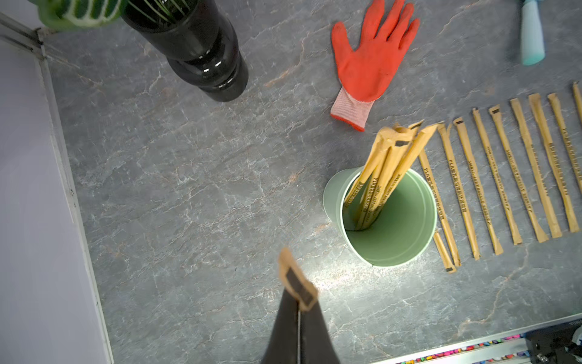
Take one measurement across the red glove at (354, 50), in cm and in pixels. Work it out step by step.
Actual size ~ 12.6 cm
Endpoints: (331, 38), (395, 73)
Size in pixels = sqrt((395 - 331)**2 + (73 - 38)**2) = 73 px
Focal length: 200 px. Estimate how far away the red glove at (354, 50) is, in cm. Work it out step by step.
Distance from the camera = focal length * actual size / size in pixels = 200 * 12.6 / 73 = 34.5 cm
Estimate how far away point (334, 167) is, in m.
0.376
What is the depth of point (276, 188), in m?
0.379
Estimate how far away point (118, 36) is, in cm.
39.0
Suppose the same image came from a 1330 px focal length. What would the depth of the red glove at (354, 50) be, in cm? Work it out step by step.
Distance from the camera = focal length * actual size / size in pixels = 1330 * 12.6 / 73 = 229.6 cm
